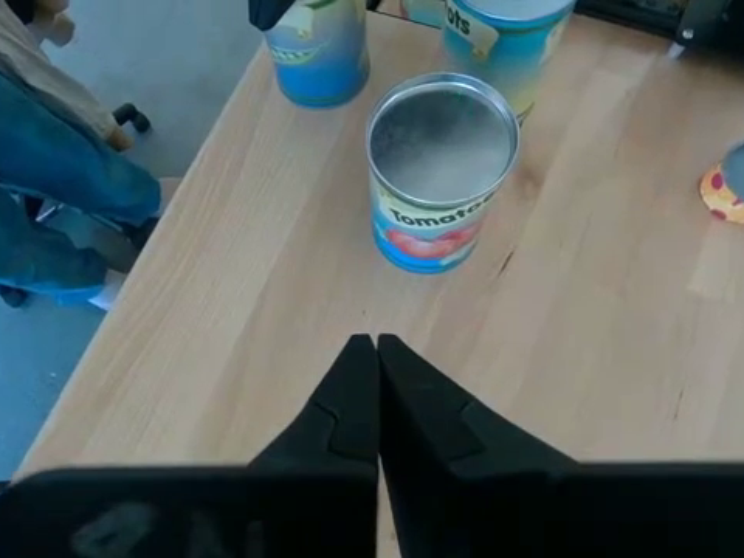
If you covered the half of the photo that does show the metal-topped can seen at (501, 33), which half would stay visible, left or right?
(A) right
(B) left
B

If you index the photo as a matrix with rows counted from the top, does the metal-topped can seen at (501, 33) sit in an earlier row than the blue-labelled can seen at (442, 132)?
(A) yes
(B) no
A

